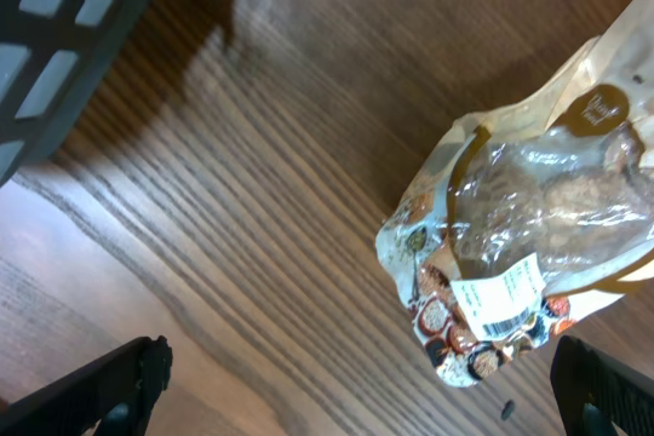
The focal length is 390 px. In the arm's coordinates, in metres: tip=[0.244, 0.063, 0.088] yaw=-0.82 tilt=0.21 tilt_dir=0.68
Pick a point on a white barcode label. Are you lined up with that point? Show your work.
White barcode label: at (499, 300)
Going straight down, the gripper lands at: (352, 235)
Error right in the image ≈ 0.066 m
Error up in the image ≈ -0.022 m
Image right, in the arm's axes = (cos(yaw), sin(yaw)) = (cos(-0.82), sin(-0.82)) = (0.682, -0.731)
Image up, in the arm's axes = (-sin(yaw), cos(yaw)) = (0.731, 0.682)
Move = error right × image right + error up × image up = 0.066 × (0.682, -0.731) + (-0.022) × (0.731, 0.682) = (0.029, -0.063) m
Goal = tip + move = (0.244, 0.063) + (0.029, -0.063) = (0.273, 0.000) m
Length of the move = √(0.029² + (-0.063)²) = 0.069 m
Lined up (within 0.02 m)? 0.069 ≥ 0.02, so no
